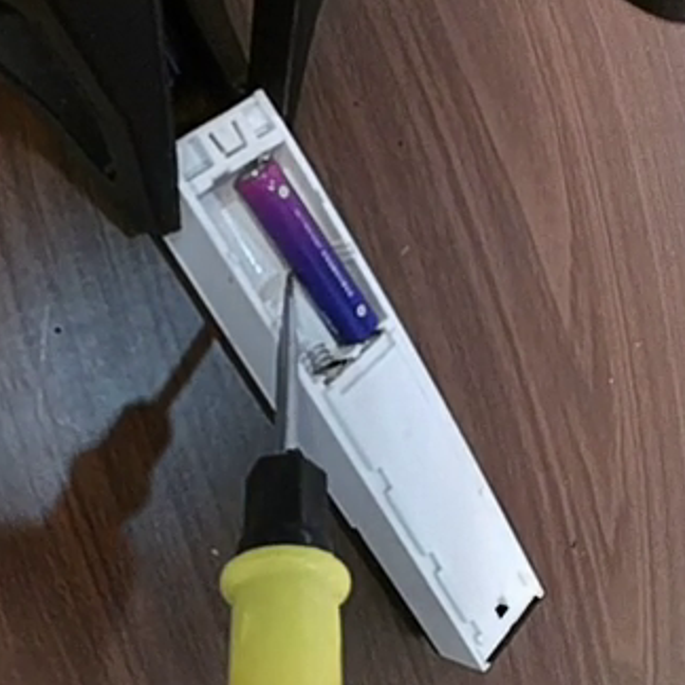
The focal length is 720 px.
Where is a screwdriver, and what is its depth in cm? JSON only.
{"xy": [286, 588], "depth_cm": 9.3}
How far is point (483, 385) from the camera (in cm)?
19.6
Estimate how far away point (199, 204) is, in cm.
13.5
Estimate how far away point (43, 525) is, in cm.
14.5
